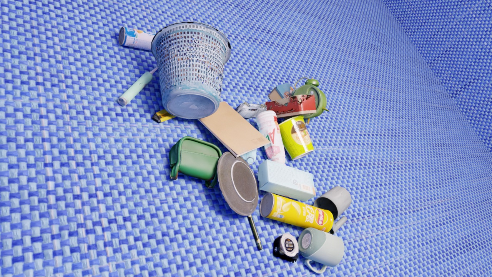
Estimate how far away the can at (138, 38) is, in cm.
106.7
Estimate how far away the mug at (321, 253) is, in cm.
97.1
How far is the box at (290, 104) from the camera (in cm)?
117.5
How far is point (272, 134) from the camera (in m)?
1.076
